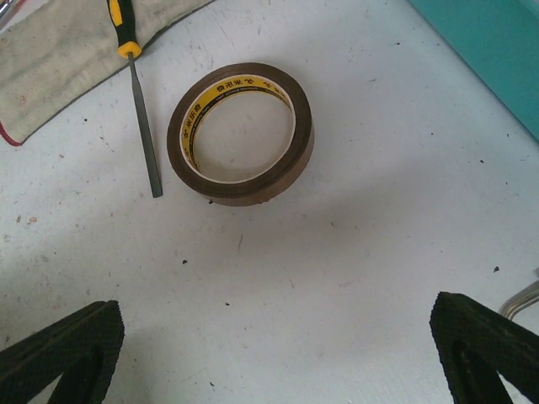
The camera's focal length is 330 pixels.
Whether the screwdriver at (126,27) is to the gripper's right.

no

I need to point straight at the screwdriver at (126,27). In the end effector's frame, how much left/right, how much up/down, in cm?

11.2cm to the left, 7.9cm up

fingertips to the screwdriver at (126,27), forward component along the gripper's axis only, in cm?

20.8cm

